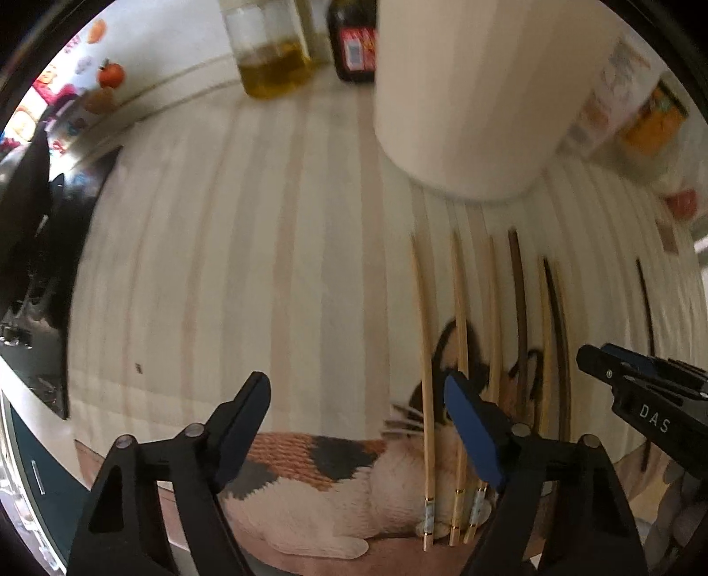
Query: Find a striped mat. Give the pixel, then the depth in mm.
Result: <264, 265>, 188 mm
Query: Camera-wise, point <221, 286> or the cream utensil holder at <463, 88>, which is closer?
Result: The cream utensil holder at <463, 88>, it seems.
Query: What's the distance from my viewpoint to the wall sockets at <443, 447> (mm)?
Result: I can't tell, because I don't see any wall sockets.
